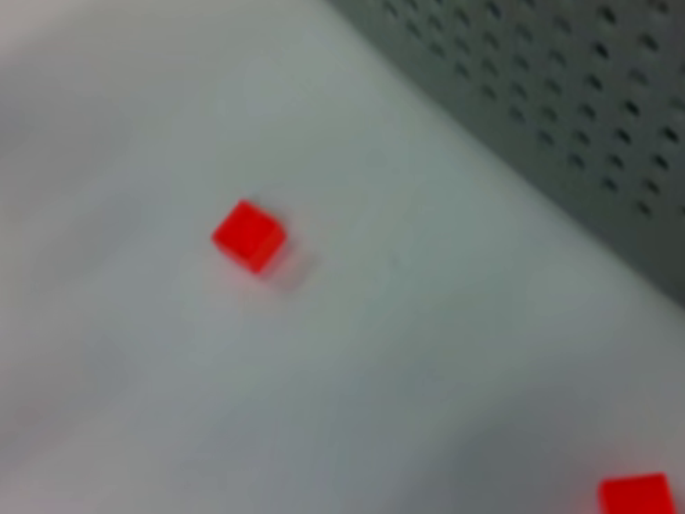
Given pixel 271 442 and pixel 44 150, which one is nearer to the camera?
pixel 271 442

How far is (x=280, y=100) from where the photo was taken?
0.935ft

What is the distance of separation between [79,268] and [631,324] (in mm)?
168

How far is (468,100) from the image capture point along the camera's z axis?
238 millimetres

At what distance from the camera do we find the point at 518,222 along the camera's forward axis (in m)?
0.253

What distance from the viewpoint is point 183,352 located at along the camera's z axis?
9.84 inches

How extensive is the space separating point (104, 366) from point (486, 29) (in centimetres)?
14.5

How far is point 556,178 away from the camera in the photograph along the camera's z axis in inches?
8.98

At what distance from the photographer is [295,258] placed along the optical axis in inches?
10.17

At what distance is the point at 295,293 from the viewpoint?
0.253 m

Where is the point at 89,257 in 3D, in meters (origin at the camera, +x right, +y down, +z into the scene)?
(-0.081, 0.000, 0.270)

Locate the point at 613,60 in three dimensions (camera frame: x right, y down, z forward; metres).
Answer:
(0.055, -0.040, 0.171)

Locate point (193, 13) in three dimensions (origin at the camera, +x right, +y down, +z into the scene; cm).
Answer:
(-5.4, -8.8, 30.6)

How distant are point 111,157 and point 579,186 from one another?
154mm

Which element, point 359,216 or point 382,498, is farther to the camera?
point 359,216

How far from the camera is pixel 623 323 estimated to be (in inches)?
9.14

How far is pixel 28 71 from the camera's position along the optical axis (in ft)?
1.005

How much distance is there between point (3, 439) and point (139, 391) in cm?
4.1

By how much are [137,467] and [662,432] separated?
14.3cm

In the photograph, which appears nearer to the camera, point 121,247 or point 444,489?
point 444,489

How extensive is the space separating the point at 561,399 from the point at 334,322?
6.8cm
